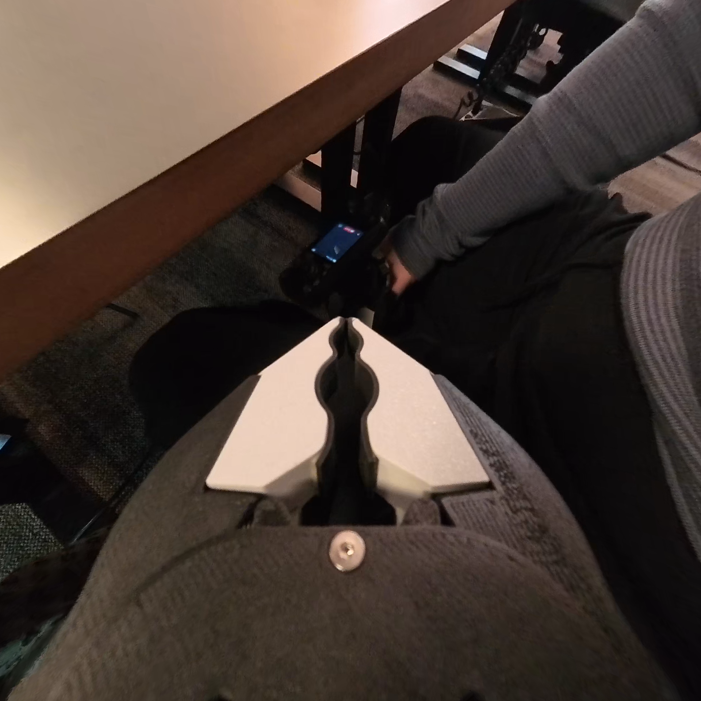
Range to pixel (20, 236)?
0.089 meters
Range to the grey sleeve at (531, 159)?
0.234 meters
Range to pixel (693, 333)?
0.145 meters
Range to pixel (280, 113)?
0.132 meters
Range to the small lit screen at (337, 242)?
0.255 meters
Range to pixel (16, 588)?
0.306 meters
